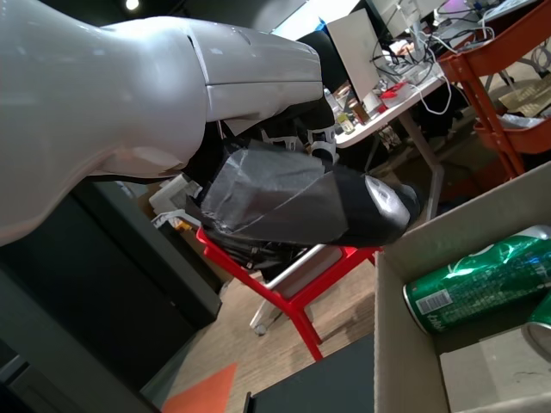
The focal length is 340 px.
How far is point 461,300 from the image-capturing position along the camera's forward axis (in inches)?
12.04

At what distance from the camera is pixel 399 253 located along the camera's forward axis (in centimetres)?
35.3

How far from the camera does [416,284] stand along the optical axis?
33.8 cm

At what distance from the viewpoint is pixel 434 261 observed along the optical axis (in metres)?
0.348

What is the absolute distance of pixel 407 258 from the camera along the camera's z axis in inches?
13.88

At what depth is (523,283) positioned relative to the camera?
0.285 metres

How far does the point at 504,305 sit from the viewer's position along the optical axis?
0.974 feet

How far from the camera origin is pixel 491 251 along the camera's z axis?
1.003ft

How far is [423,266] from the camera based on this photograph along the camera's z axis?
1.155 feet
